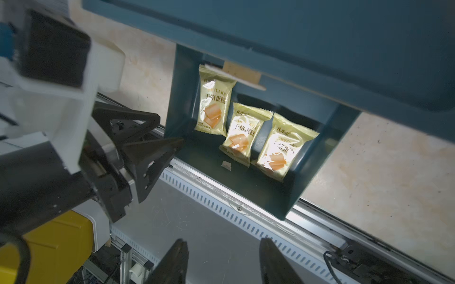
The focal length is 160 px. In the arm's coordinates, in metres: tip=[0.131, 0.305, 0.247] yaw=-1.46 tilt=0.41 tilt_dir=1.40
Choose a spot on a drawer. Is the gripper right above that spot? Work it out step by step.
Drawer: pixel (315, 113)
Spot straight below the gripper: (270, 151)
Gap right in the image ≈ 0.048 m
Gap up in the image ≈ 0.049 m
Image right, in the arm's axes = (cos(yaw), sin(yaw)) = (cos(-1.46), sin(-1.46)) = (0.111, -0.994)
Image up, in the arm's axes = (-sin(yaw), cos(yaw)) = (0.994, 0.111)
Move = gap right × image right + gap up × image up = 0.048 × (0.111, -0.994) + 0.049 × (0.994, 0.111) = (0.054, -0.042) m
New position = tip + move = (0.131, 0.305) + (0.054, -0.042) = (0.185, 0.263) m
Distance to move = √(0.054² + (-0.042)²) = 0.068 m
Lined up (within 0.02 m)? 0.068 ≥ 0.02, so no
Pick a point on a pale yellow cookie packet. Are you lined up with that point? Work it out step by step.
Pale yellow cookie packet: pixel (288, 137)
Spot straight below the gripper: (270, 151)
Gap right in the image ≈ 0.020 m
Gap up in the image ≈ 0.021 m
Image right, in the arm's axes = (cos(yaw), sin(yaw)) = (cos(-1.46), sin(-1.46)) = (0.111, -0.994)
Image up, in the arm's axes = (-sin(yaw), cos(yaw)) = (0.994, 0.111)
Move = gap right × image right + gap up × image up = 0.020 × (0.111, -0.994) + 0.021 × (0.994, 0.111) = (0.023, -0.018) m
New position = tip + move = (0.131, 0.305) + (0.023, -0.018) = (0.154, 0.287) m
Distance to move = √(0.023² + (-0.018)²) = 0.029 m
Lined up (within 0.02 m)? 0.029 ≥ 0.02, so no
